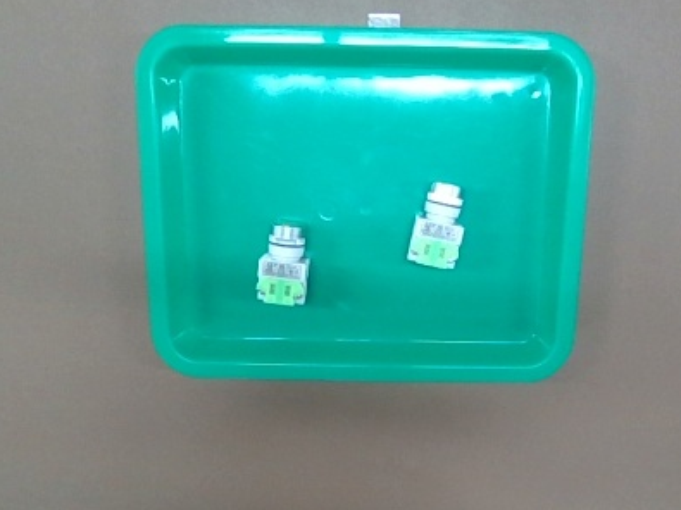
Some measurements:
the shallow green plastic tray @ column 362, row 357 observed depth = 0.535 m.
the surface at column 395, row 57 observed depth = 0.503 m.
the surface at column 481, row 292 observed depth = 0.540 m.
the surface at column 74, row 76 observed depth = 0.530 m.
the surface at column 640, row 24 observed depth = 0.501 m.
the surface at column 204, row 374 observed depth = 0.534 m.
